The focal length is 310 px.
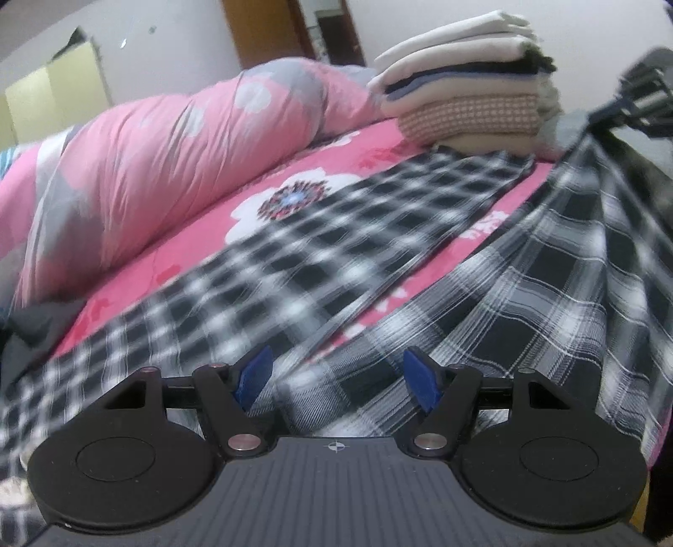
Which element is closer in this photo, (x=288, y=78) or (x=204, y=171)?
(x=204, y=171)

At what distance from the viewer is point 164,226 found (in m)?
0.525

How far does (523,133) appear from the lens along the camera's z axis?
0.399 metres

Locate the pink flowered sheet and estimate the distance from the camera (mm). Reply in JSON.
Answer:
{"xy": [202, 253], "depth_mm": 432}

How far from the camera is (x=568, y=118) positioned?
0.361m

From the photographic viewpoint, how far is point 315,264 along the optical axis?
302 mm

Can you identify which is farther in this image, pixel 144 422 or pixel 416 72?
pixel 416 72

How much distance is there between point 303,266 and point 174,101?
23.23 inches

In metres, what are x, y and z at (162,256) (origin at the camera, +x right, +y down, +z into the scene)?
(-0.293, -0.033, 0.466)

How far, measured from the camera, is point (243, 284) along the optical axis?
316 mm

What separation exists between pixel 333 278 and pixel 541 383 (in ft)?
0.686

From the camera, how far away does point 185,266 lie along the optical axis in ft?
1.351

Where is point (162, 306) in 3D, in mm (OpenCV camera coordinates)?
(-214, 37, 338)

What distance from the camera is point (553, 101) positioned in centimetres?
41.2

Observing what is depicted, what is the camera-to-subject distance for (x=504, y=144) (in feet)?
1.426

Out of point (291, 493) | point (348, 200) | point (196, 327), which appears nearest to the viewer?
point (291, 493)

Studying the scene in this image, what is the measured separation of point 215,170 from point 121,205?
195 millimetres

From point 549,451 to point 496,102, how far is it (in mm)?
510
